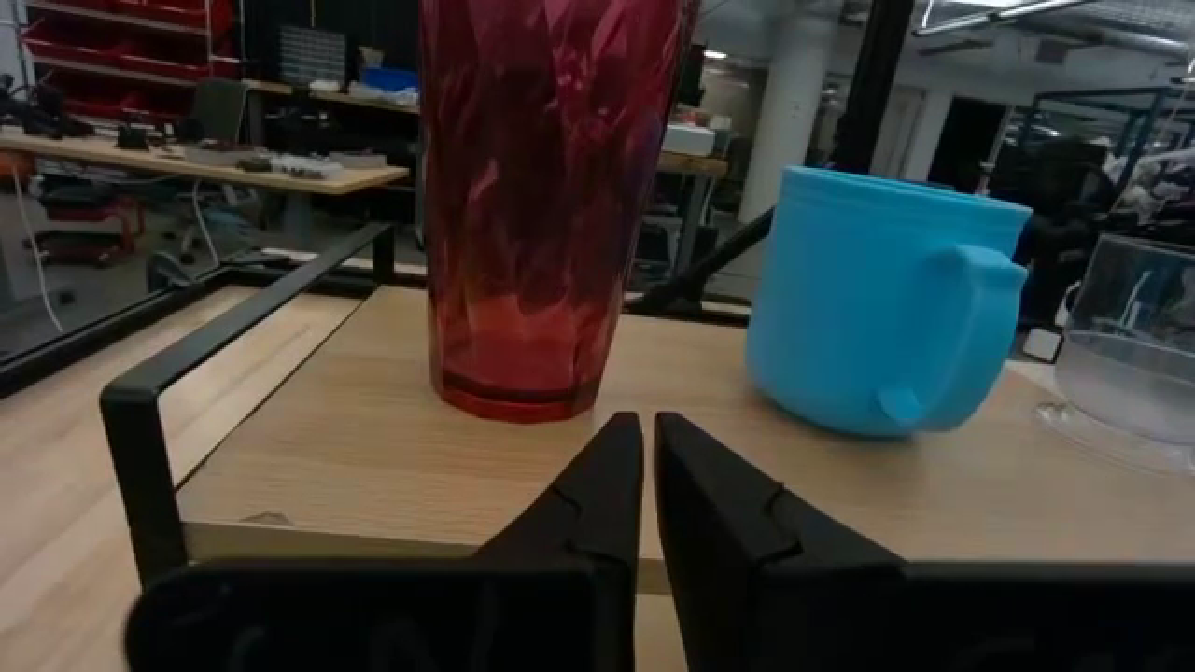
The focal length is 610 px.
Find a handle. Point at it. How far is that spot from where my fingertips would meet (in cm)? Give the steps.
Where the fingertips would meet: pixel (658, 447), depth ≈ 11.0 cm
Handle: pixel (930, 402), depth ≈ 19.1 cm
Forward = object depth − fingertip depth = 19.1 − 11.0 = 8.1 cm
Right of the fingertips ≈ 9.4 cm
Down from the fingertips ≈ 0.0 cm
Distance = √(forward² + right² + down²) = √(8.1² + 9.4² + 0.0²) = 12.4 cm
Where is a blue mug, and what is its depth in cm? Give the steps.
Location: (885, 308)
Edge pixels: (761, 284), (1012, 334)
Span in the image = √((1012 − 761)² + (334 − 284)²) = 256 px
Real span ≈ 8.7 cm
Distance = focal length × real span ÷ span in the image = 610 × 8.7 ÷ 256 = 20.7 cm
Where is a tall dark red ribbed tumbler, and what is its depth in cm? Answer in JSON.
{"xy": [546, 71], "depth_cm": 16.2}
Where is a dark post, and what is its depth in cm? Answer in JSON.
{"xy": [856, 122], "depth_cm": 73.1}
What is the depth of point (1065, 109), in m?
4.282
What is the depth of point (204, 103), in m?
3.081
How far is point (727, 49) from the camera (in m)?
4.135
